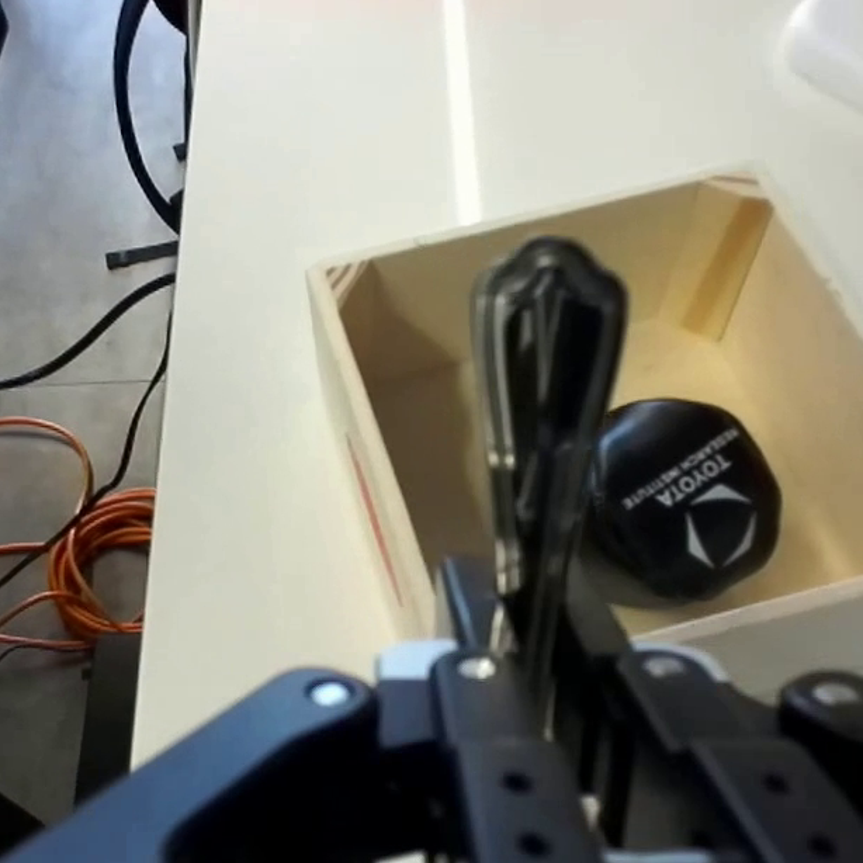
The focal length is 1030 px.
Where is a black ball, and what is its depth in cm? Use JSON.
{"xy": [683, 489], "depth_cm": 25.0}
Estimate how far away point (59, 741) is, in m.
1.180
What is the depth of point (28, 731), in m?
1.187
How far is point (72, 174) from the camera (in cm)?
163.9
